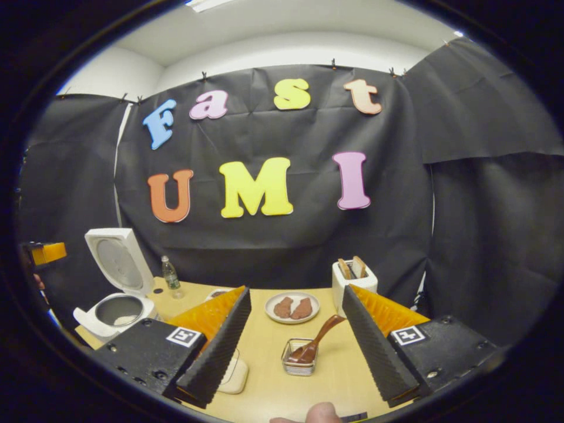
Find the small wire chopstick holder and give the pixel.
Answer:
(298, 367)

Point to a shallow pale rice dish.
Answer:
(235, 376)

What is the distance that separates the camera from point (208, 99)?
2.880 feet

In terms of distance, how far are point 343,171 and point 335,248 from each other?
16.61 inches

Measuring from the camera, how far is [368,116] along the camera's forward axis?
0.841 metres

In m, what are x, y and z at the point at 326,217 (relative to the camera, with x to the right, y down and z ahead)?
(0.209, 0.029, 0.866)

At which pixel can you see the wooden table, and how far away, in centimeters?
(267, 347), 40.9 centimeters

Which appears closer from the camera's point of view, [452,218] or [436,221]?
[452,218]

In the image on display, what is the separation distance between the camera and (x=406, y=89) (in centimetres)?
77.6

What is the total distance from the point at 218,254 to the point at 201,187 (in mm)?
398

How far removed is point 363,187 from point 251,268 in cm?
71.9

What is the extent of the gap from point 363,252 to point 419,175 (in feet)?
1.842

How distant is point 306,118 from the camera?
2.864 feet

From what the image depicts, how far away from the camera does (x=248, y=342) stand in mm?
434

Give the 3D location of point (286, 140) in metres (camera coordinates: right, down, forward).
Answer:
(0.021, -0.405, 0.887)

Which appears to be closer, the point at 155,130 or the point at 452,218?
the point at 452,218

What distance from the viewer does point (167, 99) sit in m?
0.854

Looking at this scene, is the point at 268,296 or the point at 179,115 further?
the point at 179,115

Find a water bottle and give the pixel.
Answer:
[170,272]

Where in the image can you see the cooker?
(114, 310)

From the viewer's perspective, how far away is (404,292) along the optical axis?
2.711 ft

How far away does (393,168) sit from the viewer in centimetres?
82.9
